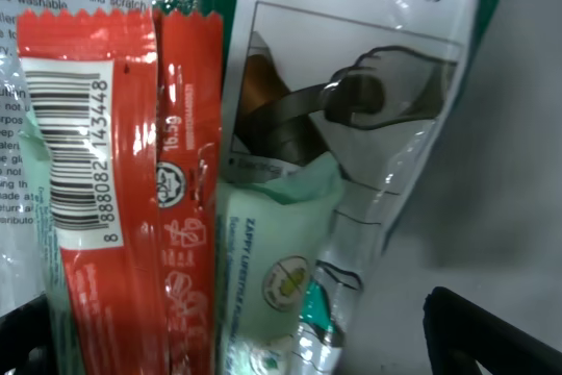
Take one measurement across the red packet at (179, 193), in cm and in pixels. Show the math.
Physical size ≈ 1.0 cm
Endpoints: (157, 193), (213, 193)
Size in pixels = 213 - 157 = 56 px
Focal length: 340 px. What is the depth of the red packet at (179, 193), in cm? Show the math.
Depth = focal length · physical size / size in pixels = 340 · 1.0 / 56 = 6.1 cm
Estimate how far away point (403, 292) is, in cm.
11.1
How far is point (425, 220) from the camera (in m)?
0.104
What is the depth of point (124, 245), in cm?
6.4
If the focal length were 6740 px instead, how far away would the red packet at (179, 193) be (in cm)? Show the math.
Depth = focal length · physical size / size in pixels = 6740 · 1.0 / 56 = 120.4 cm
